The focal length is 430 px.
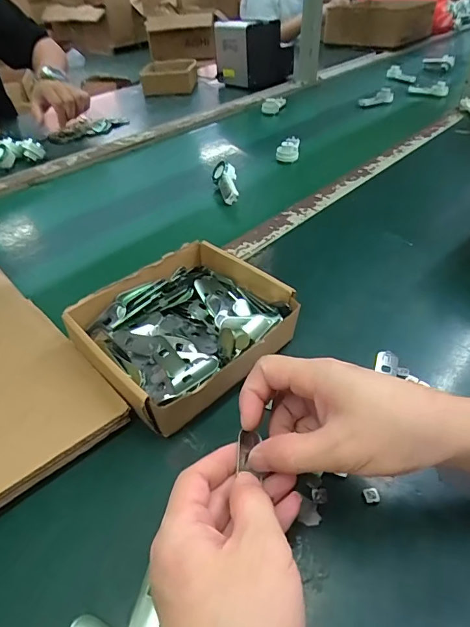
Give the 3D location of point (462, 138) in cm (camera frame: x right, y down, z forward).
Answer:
(42.2, -32.5, 78.9)

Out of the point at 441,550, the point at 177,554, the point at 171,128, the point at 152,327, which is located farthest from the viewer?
the point at 171,128

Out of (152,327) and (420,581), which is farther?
(152,327)

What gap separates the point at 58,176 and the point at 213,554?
2.285 ft

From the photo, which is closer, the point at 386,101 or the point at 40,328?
the point at 40,328

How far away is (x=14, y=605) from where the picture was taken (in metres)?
0.251

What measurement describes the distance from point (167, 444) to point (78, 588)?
106 millimetres

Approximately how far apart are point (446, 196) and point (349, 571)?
31.98 inches

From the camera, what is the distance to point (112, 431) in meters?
0.330

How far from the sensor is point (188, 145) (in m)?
0.835

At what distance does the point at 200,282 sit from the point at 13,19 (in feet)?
2.918

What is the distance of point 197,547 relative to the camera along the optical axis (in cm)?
19.0

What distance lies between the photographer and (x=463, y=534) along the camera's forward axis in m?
0.283

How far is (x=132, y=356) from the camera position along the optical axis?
0.379 m

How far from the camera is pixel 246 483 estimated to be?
0.783 feet

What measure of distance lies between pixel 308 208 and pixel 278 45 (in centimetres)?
63.3

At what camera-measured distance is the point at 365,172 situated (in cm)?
69.4

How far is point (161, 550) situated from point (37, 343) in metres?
0.269

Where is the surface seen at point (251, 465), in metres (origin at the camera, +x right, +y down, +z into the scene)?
(0.010, 0.093, 0.260)

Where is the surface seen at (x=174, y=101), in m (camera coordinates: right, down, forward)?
(-0.147, -0.512, 1.027)

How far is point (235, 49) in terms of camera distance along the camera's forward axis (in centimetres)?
101.6

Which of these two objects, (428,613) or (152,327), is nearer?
(428,613)

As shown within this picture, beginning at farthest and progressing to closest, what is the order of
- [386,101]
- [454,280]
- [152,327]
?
[386,101] → [454,280] → [152,327]
